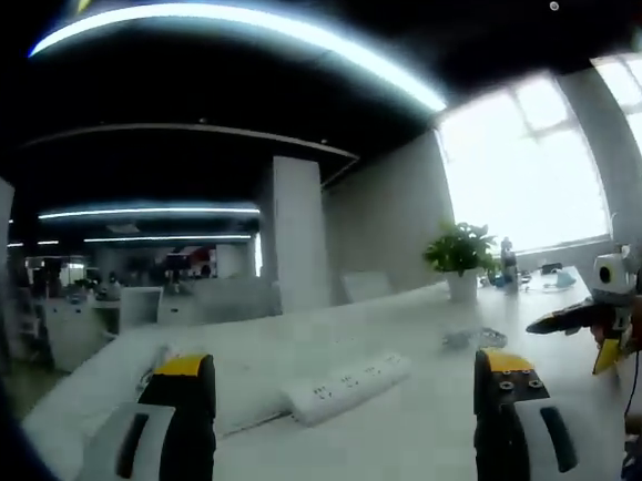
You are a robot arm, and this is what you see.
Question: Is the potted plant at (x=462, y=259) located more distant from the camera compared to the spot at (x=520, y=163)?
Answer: no

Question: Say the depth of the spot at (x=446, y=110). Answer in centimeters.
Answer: 217.9 centimeters

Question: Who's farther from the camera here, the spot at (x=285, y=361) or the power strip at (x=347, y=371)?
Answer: the spot at (x=285, y=361)

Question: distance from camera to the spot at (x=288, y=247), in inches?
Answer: 118.8 inches

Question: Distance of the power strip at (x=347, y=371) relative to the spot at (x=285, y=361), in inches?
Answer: 7.3 inches

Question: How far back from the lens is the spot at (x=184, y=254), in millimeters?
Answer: 4418 millimeters

